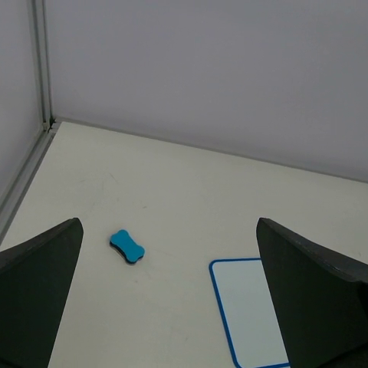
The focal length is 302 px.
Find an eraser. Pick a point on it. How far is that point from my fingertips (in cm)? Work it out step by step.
Where the fingertips would meet: at (168, 223), depth ~ 14.9 cm
Eraser: at (127, 247), depth ~ 59.6 cm
Forward = object depth - fingertip depth = 59.6 - 14.9 = 44.7 cm
Right of the fingertips ~ -8.7 cm
Down from the fingertips ~ 9.8 cm
Straight-line distance = sqrt(forward**2 + right**2 + down**2) = sqrt(44.7**2 + (-8.7)**2 + 9.8**2) = 46.6 cm
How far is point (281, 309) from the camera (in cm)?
11.7
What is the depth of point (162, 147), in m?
0.854
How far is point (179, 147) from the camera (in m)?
0.869
